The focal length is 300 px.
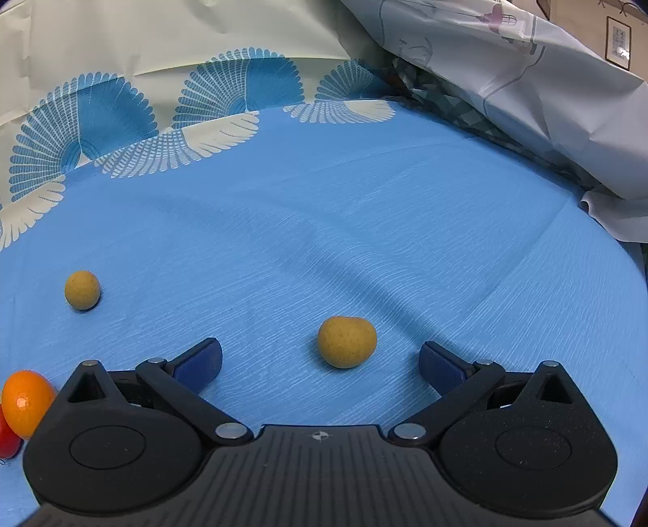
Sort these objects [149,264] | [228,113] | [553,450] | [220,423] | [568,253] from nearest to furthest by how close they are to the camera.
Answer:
[553,450]
[220,423]
[149,264]
[568,253]
[228,113]

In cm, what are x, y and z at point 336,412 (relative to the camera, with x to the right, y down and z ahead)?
(0.6, 5.9, 11.8)

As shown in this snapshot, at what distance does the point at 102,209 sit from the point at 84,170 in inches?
6.28

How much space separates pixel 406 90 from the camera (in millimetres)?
600

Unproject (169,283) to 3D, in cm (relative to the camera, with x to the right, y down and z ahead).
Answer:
(-9.6, 0.8, 17.3)

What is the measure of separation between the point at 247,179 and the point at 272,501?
28.0 cm

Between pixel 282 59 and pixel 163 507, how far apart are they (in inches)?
24.09

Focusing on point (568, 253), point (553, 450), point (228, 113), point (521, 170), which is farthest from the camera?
point (228, 113)

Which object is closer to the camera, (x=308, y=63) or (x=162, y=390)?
(x=162, y=390)

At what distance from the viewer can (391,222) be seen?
22.9 centimetres

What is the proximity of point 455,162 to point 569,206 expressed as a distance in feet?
0.569

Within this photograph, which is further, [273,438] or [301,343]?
[301,343]

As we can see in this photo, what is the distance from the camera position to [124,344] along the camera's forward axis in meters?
0.138

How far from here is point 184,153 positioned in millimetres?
338

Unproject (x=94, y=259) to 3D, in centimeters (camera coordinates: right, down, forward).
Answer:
(-17.7, -0.9, 18.9)

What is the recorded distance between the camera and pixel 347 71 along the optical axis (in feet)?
1.796

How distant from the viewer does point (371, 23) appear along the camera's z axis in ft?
1.598

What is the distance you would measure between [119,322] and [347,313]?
0.134 m

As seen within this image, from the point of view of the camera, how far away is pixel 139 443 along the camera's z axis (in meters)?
0.046

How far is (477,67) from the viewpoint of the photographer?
0.405 metres

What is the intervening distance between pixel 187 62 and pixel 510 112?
0.537m

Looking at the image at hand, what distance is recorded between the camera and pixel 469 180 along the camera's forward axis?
0.309 m
